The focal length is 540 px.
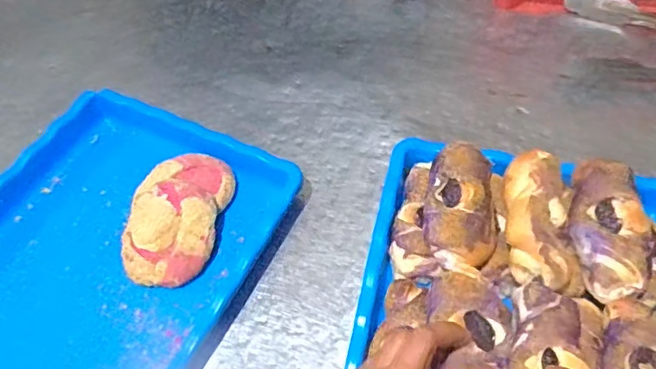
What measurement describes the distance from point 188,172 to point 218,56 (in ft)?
0.614

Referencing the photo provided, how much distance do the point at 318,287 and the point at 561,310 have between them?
210mm

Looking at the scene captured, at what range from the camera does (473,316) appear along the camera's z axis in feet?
1.358

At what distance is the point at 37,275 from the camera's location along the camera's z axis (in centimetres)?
51.9

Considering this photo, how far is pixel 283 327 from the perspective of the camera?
1.594 ft

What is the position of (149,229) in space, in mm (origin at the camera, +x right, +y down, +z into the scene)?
(-164, 42, 500)

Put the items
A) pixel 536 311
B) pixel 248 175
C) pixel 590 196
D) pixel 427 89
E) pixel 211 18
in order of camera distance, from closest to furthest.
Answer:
1. pixel 536 311
2. pixel 590 196
3. pixel 248 175
4. pixel 427 89
5. pixel 211 18

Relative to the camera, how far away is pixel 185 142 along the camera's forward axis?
56.7cm

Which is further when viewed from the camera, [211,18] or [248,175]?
[211,18]

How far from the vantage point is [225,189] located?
0.538 metres

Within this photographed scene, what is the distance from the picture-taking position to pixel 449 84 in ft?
2.011

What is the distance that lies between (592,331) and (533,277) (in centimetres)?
6.1

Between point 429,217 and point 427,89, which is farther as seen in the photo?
point 427,89

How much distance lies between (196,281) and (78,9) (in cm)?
46.2

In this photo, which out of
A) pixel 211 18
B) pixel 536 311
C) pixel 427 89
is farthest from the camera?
pixel 211 18

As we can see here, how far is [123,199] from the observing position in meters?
0.560

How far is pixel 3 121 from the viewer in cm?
63.1

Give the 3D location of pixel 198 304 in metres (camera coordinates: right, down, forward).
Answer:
(-0.117, 0.109, 0.491)

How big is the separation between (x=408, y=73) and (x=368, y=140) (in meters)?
0.103

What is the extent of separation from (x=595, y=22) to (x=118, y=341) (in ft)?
2.079

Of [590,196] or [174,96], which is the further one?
[174,96]

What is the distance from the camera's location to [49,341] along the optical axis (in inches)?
18.99

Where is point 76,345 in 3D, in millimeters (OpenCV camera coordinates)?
(-222, 143, 478)
